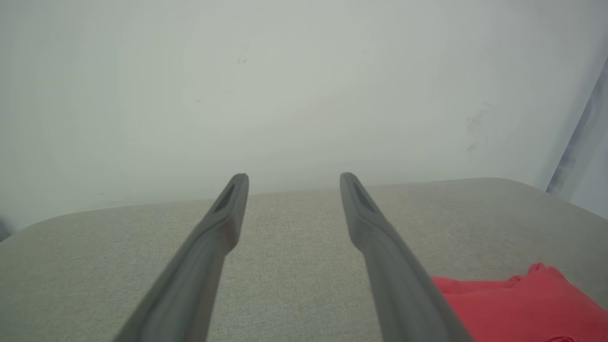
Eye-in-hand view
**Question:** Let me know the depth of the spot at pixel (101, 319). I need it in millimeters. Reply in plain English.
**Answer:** Around 218 millimetres.

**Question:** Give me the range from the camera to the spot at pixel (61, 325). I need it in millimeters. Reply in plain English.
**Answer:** Depth: 209 millimetres.

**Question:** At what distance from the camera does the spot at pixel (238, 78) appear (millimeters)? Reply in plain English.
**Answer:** Approximately 550 millimetres.

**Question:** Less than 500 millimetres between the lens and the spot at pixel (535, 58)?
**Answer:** No

